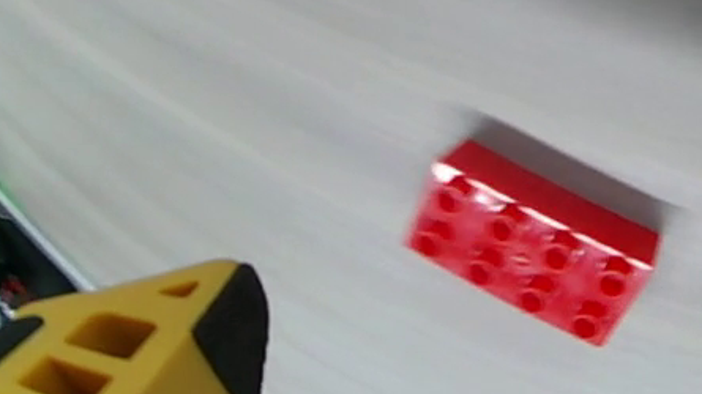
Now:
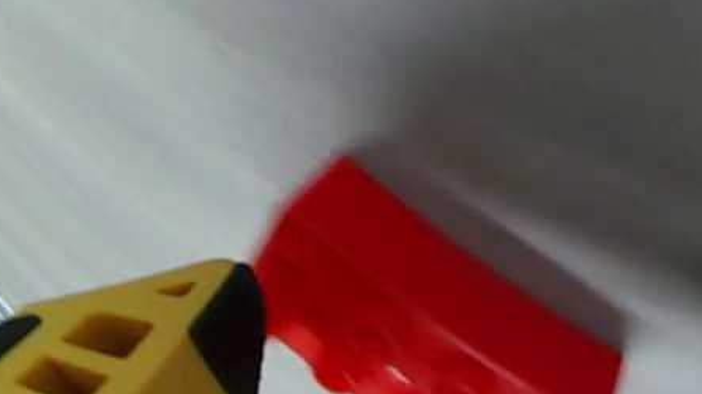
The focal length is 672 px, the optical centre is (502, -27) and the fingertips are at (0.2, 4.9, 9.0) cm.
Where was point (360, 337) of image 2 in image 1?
[493, 246]
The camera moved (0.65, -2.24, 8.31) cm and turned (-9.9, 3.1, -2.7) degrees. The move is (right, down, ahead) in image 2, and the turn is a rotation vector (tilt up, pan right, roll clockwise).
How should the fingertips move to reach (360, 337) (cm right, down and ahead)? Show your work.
Match in image 1: (493, 246)
Lens distortion: too large to triangulate
Estimated depth ≈ 9.2 cm
Right of the camera ≈ -2.3 cm
Down from the camera ≈ 5.8 cm
From the fingertips = (right, down, depth) - fingertips = (-2.3, 5.8, 9.2) - (0.2, 4.9, 9.0) = (-2.5, 0.9, 0.2) cm
Between the fingers? maybe
